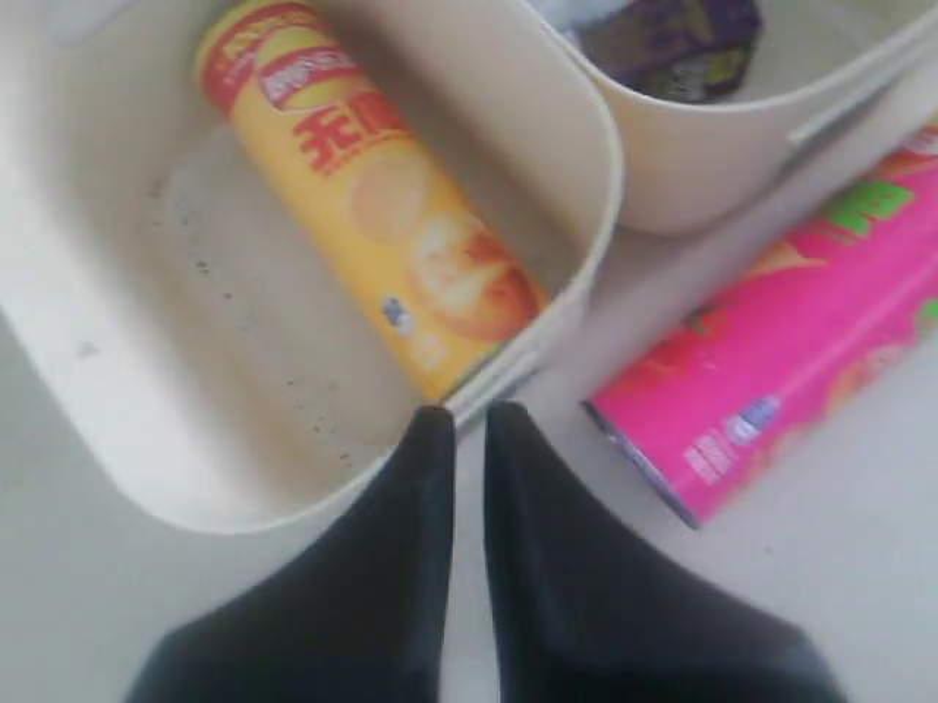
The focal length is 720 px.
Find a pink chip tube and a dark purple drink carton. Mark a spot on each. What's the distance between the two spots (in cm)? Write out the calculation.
Pink chip tube: at (799, 366), depth ≈ 26.4 cm
Dark purple drink carton: at (674, 37), depth ≈ 33.0 cm
Difference across the image ≈ 14.8 cm
Depth difference = 33.0 - 26.4 = 6.6 cm
Total distance = √(difference across the image² + depth difference²) = √(14.8² + 6.6²) = 16.2 cm
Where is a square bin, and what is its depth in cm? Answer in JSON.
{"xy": [689, 161], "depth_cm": 24.4}
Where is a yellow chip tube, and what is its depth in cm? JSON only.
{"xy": [367, 191], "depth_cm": 27.8}
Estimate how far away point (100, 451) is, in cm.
22.2
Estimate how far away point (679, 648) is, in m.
0.06
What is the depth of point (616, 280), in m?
0.36
